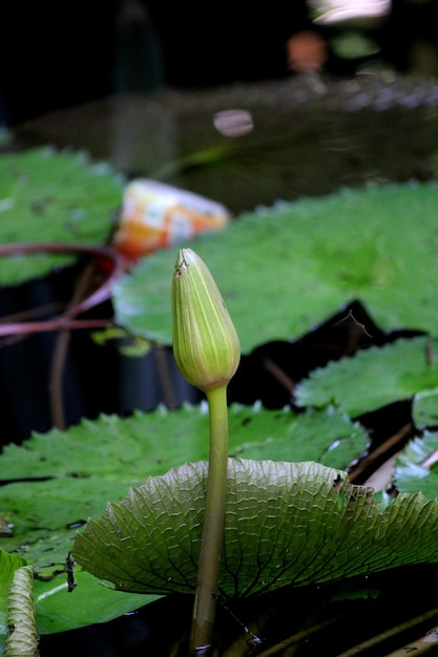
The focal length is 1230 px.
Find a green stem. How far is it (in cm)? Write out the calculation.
Pixel: (211, 526)
Edge pixels: (201, 654), (222, 385)
Size in the image = sqrt((222 - 201)^2 + (654 - 385)^2) = 270 px
Real size ≈ 12.8 cm
Depth = focal length * real size / size in the image = 1230 * 12.8 / 270 = 58.3 cm
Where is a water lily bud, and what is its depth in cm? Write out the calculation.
Pixel: (202, 325)
Edge pixels: (185, 249), (213, 387)
Size in the image = sqrt((213 - 185)^2 + (387 - 249)^2) = 141 px
Real size ≈ 6.5 cm
Depth = focal length * real size / size in the image = 1230 * 6.5 / 141 = 56.7 cm
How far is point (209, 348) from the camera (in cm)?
56.3
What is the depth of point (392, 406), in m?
0.82
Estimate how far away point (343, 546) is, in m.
0.60
